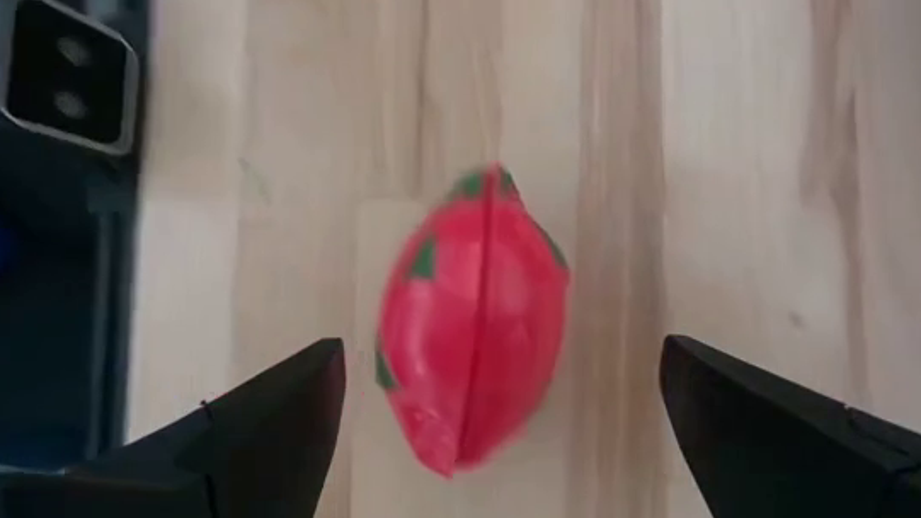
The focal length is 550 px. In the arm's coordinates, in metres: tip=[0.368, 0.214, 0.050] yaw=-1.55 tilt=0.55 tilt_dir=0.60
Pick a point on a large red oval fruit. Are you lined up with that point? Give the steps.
Large red oval fruit: pixel (470, 324)
Spot straight below the gripper: (513, 354)
Error right in the picture ~ -0.008 m
Error up in the picture ~ 0.007 m
Picture right, in the arm's axes = (cos(yaw), sin(yaw)) = (cos(-1.55), sin(-1.55)) = (0.021, -1.000)
Picture up, in the arm's axes = (-sin(yaw), cos(yaw)) = (1.000, 0.021)
Move = error right * picture right + error up * picture up = -0.008 * (0.021, -1.000) + 0.007 * (1.000, 0.021) = (0.007, 0.008) m
Target = tip + move = (0.368, 0.214) + (0.007, 0.008) = (0.375, 0.222) m
Length of the move = sqrt(0.007**2 + 0.008**2) = 0.011 m
Lined up (within 0.02 m)? 0.011 < 0.02, so yes
